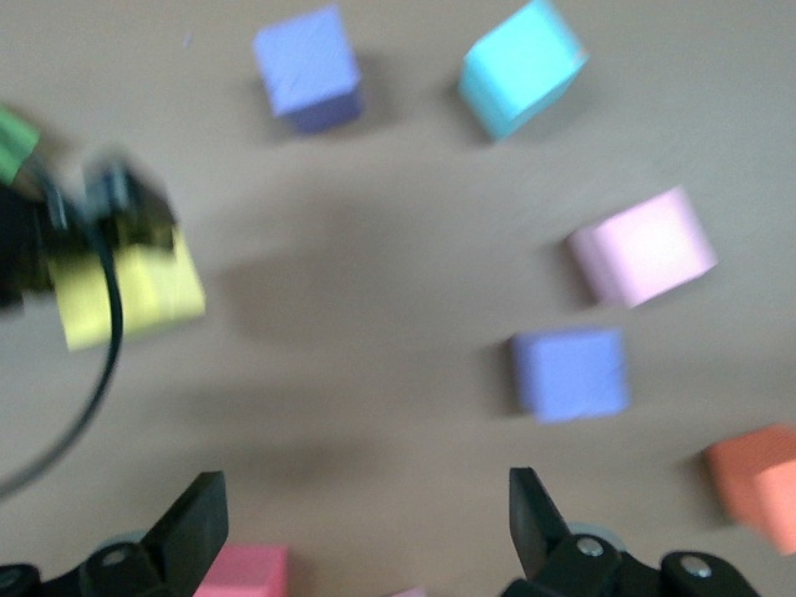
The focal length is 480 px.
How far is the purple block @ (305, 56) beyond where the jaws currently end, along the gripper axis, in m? 0.204 m
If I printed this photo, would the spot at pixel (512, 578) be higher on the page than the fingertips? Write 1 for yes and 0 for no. 0
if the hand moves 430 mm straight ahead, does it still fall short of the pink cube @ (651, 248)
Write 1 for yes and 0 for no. 0
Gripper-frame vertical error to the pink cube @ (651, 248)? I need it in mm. up: 76 mm
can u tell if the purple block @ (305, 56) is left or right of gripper left
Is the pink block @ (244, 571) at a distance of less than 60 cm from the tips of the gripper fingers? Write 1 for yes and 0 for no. 1
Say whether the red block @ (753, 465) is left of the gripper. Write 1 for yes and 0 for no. 0
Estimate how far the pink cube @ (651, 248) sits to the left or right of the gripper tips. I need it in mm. right: 190 mm
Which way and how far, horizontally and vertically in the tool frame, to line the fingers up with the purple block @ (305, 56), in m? left: 0.055 m / up: 0.212 m
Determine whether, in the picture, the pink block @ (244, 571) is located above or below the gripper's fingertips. below
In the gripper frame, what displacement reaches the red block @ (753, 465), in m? right: 0.270 m / down: 0.082 m / forward: 0.173 m
